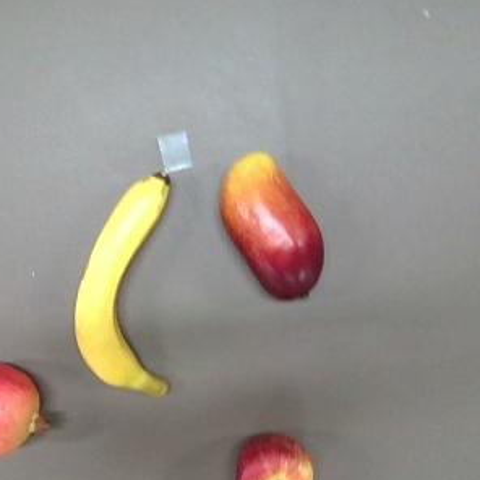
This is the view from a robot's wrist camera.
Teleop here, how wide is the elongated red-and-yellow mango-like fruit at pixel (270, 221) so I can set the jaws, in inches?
Around 2.4 in.
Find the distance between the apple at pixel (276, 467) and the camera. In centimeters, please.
Around 51.1 cm.
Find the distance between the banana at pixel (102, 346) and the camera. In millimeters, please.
Around 526 mm.
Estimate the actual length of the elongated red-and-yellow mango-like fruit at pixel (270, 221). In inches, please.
Around 4.5 in.
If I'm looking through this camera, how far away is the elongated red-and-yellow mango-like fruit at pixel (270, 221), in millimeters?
Around 482 mm.
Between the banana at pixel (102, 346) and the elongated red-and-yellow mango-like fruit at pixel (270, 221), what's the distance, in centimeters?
Around 17.0 cm.
